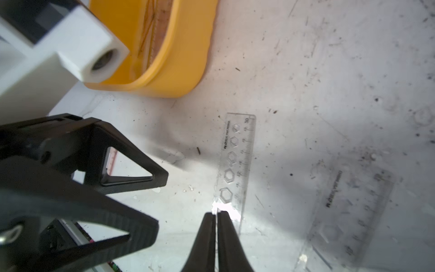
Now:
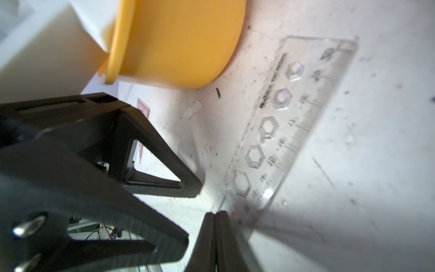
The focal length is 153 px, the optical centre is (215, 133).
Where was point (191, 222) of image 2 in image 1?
[177, 245]
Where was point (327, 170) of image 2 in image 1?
[261, 200]
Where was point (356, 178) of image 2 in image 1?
[271, 203]
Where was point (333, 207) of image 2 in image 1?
[264, 217]
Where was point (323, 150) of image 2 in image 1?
[259, 191]
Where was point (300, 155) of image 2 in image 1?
[250, 193]
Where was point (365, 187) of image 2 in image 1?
[274, 206]
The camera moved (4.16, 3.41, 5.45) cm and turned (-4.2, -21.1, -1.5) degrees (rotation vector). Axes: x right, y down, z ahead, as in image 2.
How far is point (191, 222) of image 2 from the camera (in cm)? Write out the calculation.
Match in image 1: (177, 245)
Lens distortion: small, but non-square pixels can throw off triangulation
Estimated depth ~ 13.1 cm
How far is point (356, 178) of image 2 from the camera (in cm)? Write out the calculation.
Match in image 1: (271, 203)
Lens distortion: small, but non-square pixels can throw off triangulation
Estimated depth ~ 5.4 cm
